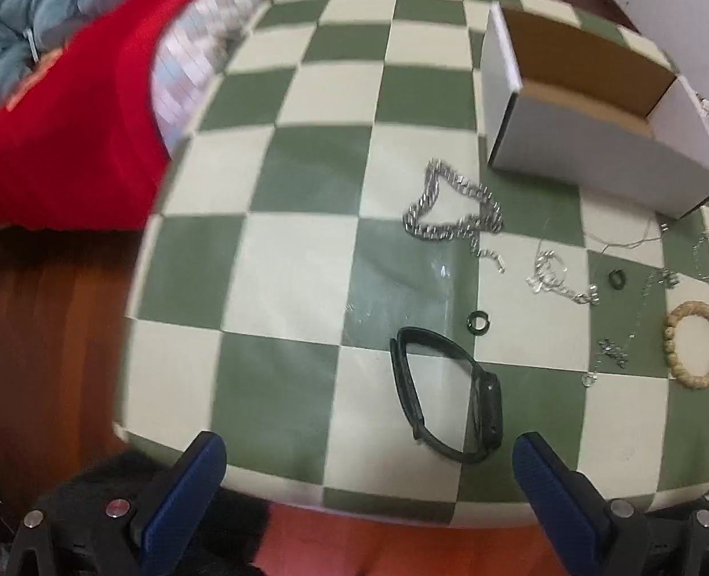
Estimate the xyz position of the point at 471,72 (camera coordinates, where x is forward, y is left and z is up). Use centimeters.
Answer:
(24.7, -9.6, 18.9)

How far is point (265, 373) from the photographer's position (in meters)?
0.194

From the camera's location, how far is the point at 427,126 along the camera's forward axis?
232 mm

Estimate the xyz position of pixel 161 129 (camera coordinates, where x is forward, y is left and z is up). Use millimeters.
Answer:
(341, 229, 196)

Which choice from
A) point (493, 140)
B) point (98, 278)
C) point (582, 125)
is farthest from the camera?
point (98, 278)

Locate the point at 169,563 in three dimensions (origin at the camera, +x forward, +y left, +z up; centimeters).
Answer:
(5.6, 4.7, -6.5)

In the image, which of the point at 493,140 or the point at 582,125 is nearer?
the point at 582,125

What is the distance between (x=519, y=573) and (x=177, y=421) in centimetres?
70.6

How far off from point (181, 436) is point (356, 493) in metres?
0.116

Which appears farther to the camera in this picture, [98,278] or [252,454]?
[98,278]

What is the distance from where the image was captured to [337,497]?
16.9 cm

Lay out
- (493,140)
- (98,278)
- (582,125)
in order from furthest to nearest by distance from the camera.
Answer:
1. (98,278)
2. (493,140)
3. (582,125)

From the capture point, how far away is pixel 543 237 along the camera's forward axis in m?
0.198

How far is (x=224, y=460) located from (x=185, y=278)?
153 millimetres

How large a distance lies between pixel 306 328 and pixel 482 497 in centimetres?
14.2

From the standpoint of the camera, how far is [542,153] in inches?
7.40

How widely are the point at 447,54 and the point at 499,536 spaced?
2.444 ft

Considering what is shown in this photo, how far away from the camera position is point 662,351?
167 mm

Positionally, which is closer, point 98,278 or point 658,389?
point 658,389

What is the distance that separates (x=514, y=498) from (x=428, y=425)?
7.0cm

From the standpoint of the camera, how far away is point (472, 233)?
0.669 ft

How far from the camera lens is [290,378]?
7.54 inches

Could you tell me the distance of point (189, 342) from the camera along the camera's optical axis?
20.5 cm
